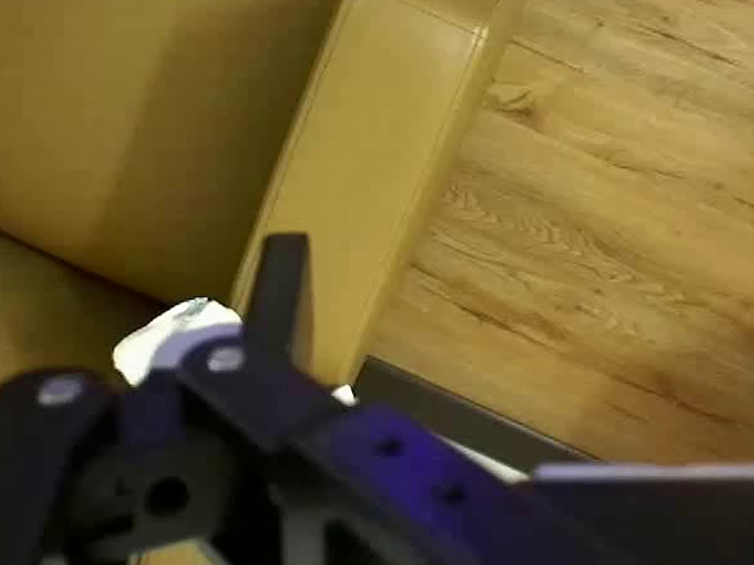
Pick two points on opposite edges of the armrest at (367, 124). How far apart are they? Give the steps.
Real size ≈ 11.1 cm
Edge pixels: (305, 97), (449, 161)
Apparent size = √((449 − 305)² + (161 − 97)²) = 158 px
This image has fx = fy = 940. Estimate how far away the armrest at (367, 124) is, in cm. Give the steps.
Distance = focal length × real size / apparent size = 940 × 11.1 / 158 = 66.0 cm
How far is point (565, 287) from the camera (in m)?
1.417
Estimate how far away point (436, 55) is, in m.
0.623
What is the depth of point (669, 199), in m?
1.335
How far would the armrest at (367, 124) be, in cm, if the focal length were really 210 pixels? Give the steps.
Distance = focal length × real size / apparent size = 210 × 11.1 / 158 = 14.8 cm
